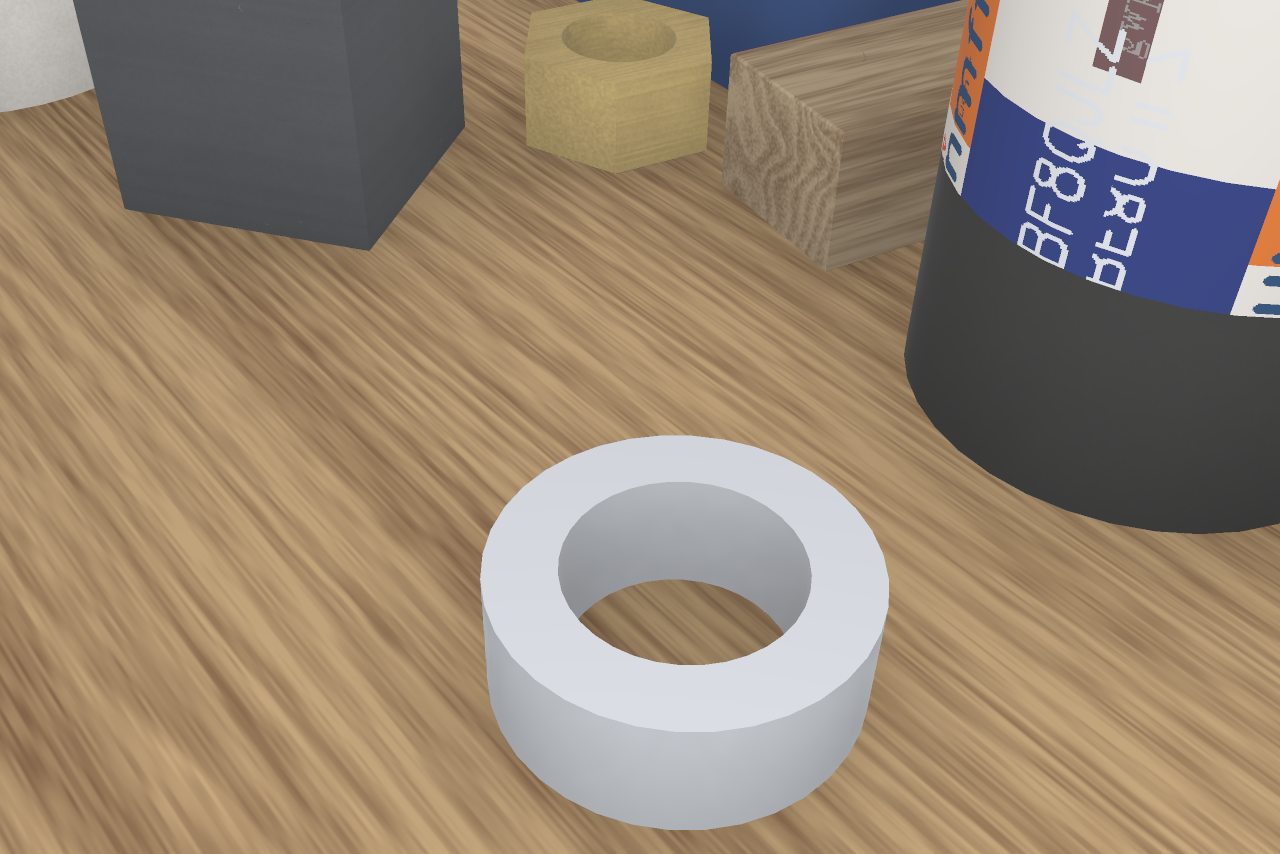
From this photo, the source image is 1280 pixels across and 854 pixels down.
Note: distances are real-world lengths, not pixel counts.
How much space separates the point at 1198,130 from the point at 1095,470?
5.6cm

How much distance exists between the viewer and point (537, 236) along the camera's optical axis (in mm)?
267

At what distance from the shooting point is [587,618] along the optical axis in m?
0.192

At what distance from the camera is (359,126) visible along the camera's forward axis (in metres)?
0.246

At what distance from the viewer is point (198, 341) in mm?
238

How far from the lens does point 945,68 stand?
0.262 meters

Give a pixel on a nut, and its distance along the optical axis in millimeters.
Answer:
[617, 96], 275 millimeters

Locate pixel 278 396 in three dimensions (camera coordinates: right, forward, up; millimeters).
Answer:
(-60, 227, 5)

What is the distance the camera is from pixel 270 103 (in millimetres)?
246

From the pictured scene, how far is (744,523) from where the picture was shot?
0.187m

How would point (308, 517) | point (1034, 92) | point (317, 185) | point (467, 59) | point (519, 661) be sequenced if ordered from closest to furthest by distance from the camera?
point (519, 661)
point (1034, 92)
point (308, 517)
point (317, 185)
point (467, 59)

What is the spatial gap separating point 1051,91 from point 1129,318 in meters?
0.033

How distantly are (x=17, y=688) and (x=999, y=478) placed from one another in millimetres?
145

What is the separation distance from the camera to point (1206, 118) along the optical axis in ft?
0.550

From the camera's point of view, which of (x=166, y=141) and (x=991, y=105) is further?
(x=166, y=141)

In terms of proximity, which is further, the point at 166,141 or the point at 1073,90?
the point at 166,141

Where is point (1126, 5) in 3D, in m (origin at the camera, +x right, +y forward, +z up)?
(0.059, 0.166, 0.051)

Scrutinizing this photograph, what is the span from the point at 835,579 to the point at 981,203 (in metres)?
0.063
